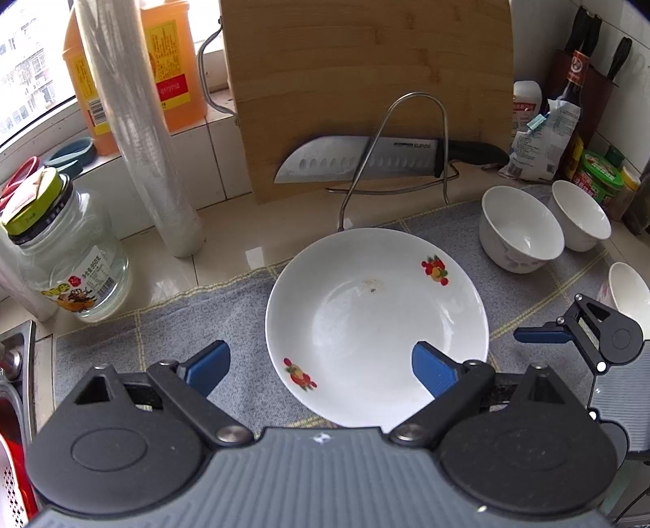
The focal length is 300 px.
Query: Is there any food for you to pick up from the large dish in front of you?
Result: No, it's empty.
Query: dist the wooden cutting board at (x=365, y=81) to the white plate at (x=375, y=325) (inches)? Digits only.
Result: 9
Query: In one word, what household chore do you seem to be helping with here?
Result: Dishes
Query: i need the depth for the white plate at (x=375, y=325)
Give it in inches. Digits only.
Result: 10
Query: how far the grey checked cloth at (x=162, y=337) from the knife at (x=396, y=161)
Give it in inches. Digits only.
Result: 11
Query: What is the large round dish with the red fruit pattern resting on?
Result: It is resting on a grey cloth with yellowish stripes.
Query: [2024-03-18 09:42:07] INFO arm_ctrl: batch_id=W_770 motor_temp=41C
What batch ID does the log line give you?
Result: The batch ID is W_770.
